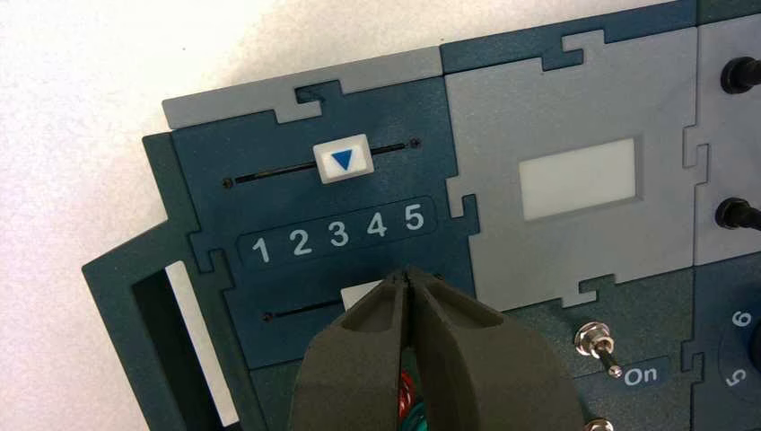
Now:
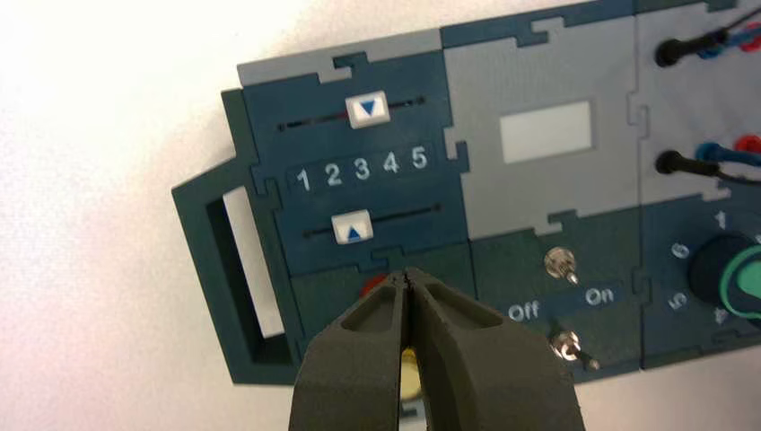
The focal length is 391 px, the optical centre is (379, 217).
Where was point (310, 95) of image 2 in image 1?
[265, 140]
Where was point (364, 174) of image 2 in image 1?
[342, 240]
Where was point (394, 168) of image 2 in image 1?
[381, 231]
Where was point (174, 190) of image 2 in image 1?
[85, 268]
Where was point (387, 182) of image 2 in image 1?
[372, 249]
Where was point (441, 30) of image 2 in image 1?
[443, 48]
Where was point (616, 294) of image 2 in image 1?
[660, 372]
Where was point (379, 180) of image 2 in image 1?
[361, 246]
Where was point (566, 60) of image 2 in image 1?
[607, 87]
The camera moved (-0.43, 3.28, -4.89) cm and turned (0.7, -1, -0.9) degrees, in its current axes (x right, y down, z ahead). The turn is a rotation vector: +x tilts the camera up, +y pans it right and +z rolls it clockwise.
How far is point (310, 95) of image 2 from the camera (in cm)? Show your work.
In image 1: (265, 140)
Lens distortion: small
Corrected for the turn = (265, 140) rotated by (-0.7, 1, 0.9) degrees = (274, 144)
Parallax in y = 144 - 95 = 49 px
Pixels from centre = 144 - 217 = -73 px
Depth = (focal length * move down - pixels from centre * move ahead) / parallax = (391 * 3.28 - (-73) * (-4.89)) / 49 = (1282.48 - 356.97) / 49 = 925.51 / 49 = 18.9 cm
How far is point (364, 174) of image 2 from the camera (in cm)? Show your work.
In image 1: (342, 240)
Lens distortion: small
Corrected for the turn = (342, 240) rotated by (-0.7, 1, 0.9) degrees = (348, 244)
Parallax in y = 244 - 174 = 70 px
Pixels from centre = 244 - 217 = 27 px
Depth = (focal length * move down - pixels from centre * move ahead) / parallax = (391 * 3.28 - 27 * (-4.89)) / 70 = (1282.48 - (-132.03)) / 70 = 1414.51 / 70 = 20.2 cm
